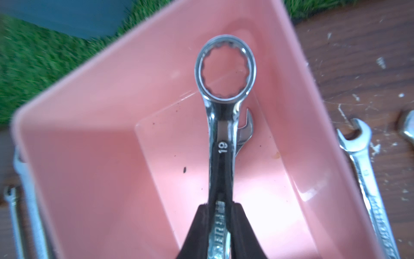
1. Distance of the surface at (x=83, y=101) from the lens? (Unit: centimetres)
Approximately 10.2 centimetres.
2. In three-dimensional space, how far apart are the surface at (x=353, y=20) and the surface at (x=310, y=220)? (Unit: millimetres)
It comes to 173 millimetres.
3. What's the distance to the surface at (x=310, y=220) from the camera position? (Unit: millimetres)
It's about 134 millimetres away.
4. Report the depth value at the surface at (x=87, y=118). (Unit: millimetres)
The camera is 114 millimetres from the surface at (x=87, y=118).
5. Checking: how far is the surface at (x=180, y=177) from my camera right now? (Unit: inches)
The depth is 6.3 inches.
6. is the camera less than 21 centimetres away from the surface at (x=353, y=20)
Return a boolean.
true
